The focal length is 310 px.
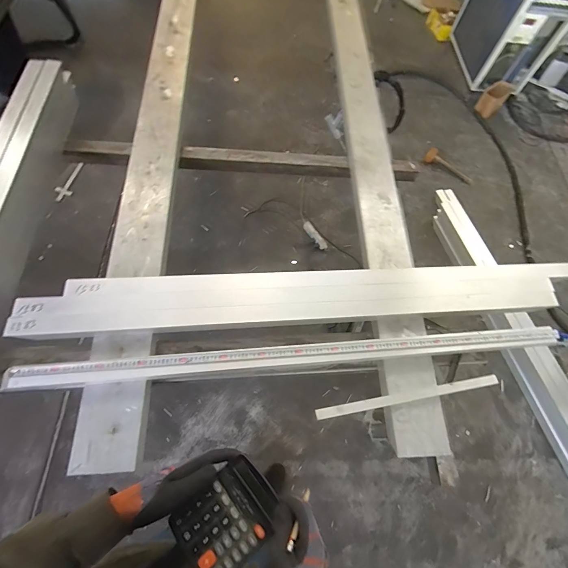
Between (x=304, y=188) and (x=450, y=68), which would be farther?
(x=450, y=68)

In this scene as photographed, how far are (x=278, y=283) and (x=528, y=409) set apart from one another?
4.604ft

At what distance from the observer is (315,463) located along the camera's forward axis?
1.262 m

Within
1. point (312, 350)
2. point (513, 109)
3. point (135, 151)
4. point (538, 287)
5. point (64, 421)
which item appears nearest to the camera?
point (312, 350)

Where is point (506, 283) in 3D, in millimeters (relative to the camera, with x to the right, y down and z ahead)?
(692, 0, 935)

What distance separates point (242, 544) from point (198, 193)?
5.304 ft

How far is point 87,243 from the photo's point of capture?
1598 millimetres

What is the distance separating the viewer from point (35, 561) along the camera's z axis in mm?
351

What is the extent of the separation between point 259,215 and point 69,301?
111.1cm

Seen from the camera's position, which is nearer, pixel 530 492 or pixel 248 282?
pixel 248 282

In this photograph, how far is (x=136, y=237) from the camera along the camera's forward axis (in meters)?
0.947

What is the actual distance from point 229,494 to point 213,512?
30 mm

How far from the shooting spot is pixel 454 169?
1.950 m

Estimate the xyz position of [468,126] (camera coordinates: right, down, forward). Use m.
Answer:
(1.221, -1.036, 2.051)

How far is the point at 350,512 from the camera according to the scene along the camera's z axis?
118.1 cm

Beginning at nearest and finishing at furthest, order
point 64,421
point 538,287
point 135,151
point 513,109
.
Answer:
point 538,287 → point 135,151 → point 64,421 → point 513,109

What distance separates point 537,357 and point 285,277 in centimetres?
140.2

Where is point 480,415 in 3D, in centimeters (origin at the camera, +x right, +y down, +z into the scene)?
(93.9, 62.6, 141.6)

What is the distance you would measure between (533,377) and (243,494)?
5.293ft

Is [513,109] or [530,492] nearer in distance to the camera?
[530,492]

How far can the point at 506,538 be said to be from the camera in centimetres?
117.8

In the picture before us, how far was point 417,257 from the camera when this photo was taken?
1822 millimetres

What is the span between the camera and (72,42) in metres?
2.011
